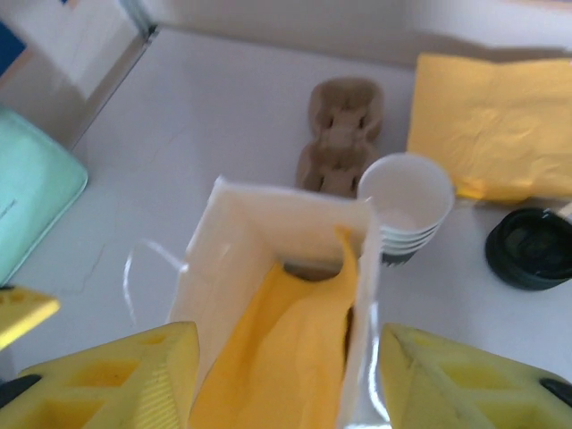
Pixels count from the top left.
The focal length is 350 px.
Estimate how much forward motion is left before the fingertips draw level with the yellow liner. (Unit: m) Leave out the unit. 0.154
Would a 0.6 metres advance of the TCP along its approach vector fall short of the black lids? No.
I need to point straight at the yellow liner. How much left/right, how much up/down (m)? left by 0.009, then down by 0.173
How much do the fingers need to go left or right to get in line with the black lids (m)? right by 0.277
